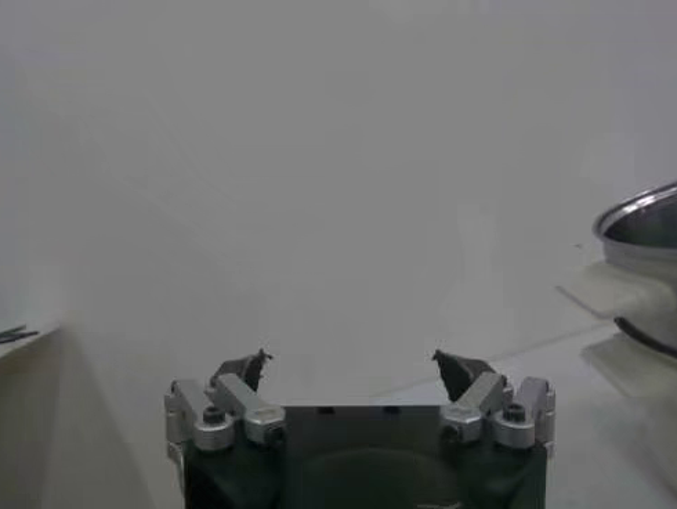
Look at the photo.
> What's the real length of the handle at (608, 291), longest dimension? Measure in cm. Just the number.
6.9
